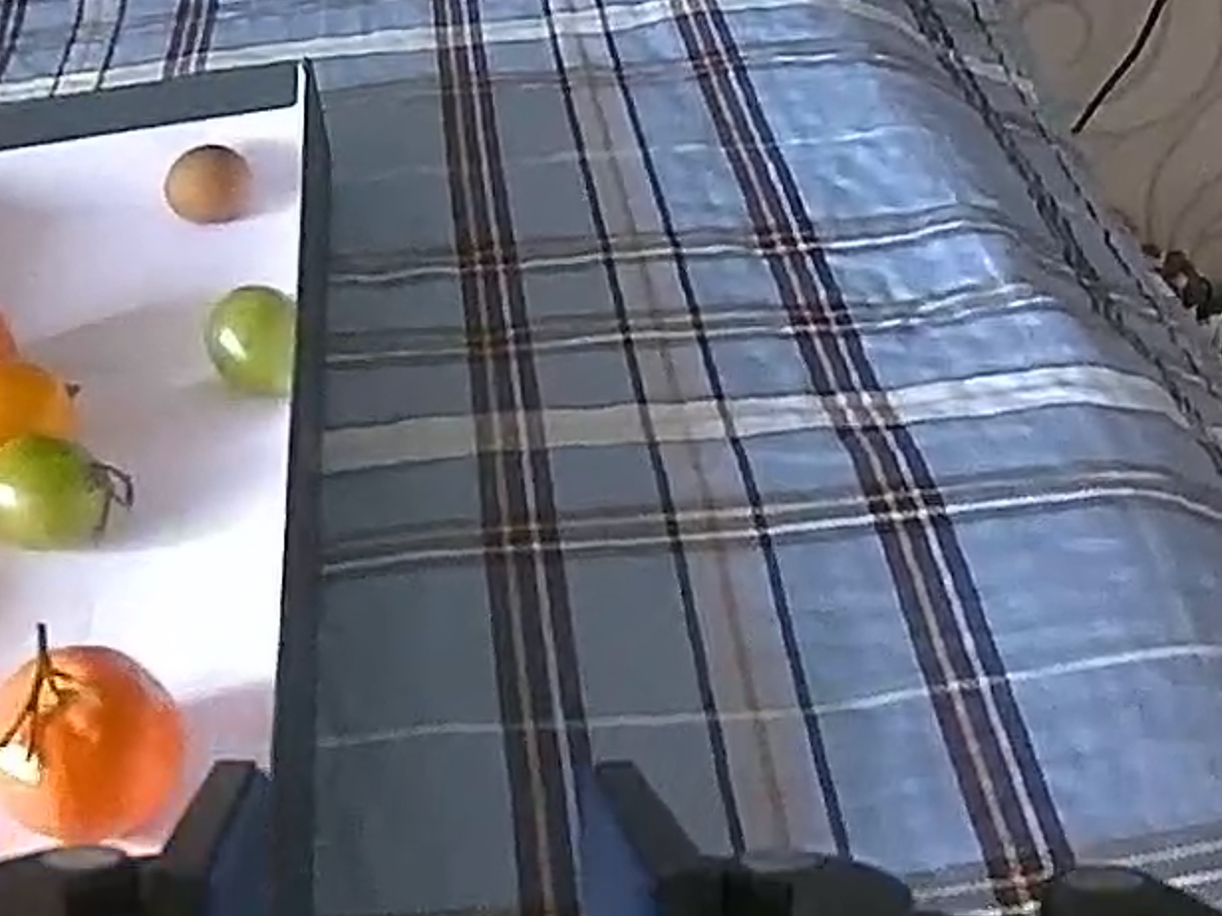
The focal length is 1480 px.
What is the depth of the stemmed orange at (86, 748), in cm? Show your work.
Actual size ≈ 3.9 cm
Edges: (27, 829), (146, 669)
Size in pixels = sqrt((146 - 27)^2 + (829 - 669)^2) = 199 px
Distance = focal length * actual size / size in pixels = 1480 * 3.9 / 199 = 29.0 cm
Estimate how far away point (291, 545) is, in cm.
29.3
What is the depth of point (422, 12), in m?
0.547
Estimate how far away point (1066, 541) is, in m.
0.305
